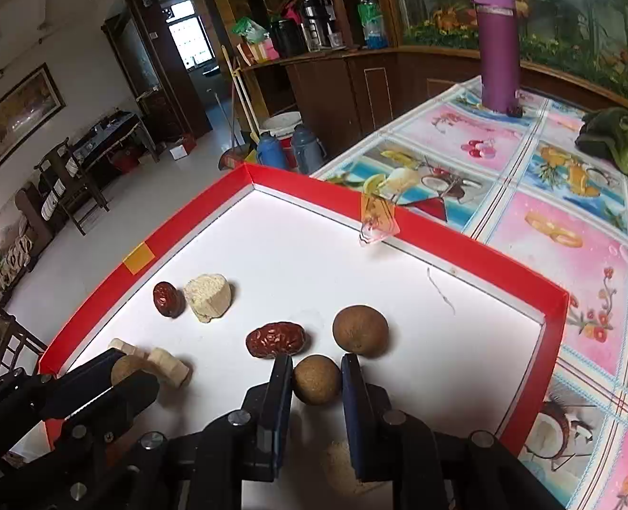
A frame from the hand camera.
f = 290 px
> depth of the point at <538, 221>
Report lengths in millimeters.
Approximately 178 millimeters.
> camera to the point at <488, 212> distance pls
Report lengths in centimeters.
Estimated at 19.7 centimeters.
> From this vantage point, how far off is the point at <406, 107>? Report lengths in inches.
That's 49.7 inches.
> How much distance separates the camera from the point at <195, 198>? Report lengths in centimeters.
Depth: 22.5 centimeters.
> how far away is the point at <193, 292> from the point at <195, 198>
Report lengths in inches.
Straight line: 3.8 inches.
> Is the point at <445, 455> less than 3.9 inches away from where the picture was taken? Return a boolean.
true
